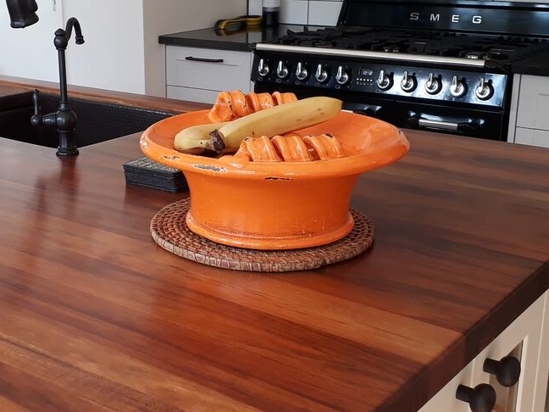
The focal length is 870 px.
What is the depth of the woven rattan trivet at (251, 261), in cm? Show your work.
Edges: (149, 228), (372, 245)
Actual size: about 28.3 cm
Apparent size = sqrt((372 - 149)^2 + (245 - 228)^2) = 224 px
Depth = focal length * actual size / apparent size = 870 * 28.3 / 224 = 109.9 cm
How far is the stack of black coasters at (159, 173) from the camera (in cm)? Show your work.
Edges: (123, 168), (185, 180)
Actual size: about 10.6 cm
Apparent size = sqrt((185 - 123)^2 + (180 - 168)^2) = 63 px
Depth = focal length * actual size / apparent size = 870 * 10.6 / 63 = 146.4 cm
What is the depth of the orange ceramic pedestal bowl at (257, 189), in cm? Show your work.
Edges: (139, 145), (408, 149)
Actual size: about 33.7 cm
Apparent size = sqrt((408 - 139)^2 + (149 - 145)^2) = 269 px
Depth = focal length * actual size / apparent size = 870 * 33.7 / 269 = 109.0 cm
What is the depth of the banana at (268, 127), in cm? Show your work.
Edges: (175, 149), (342, 106)
Actual size: about 22.8 cm
Apparent size = sqrt((342 - 175)^2 + (149 - 106)^2) = 172 px
Depth = focal length * actual size / apparent size = 870 * 22.8 / 172 = 115.3 cm
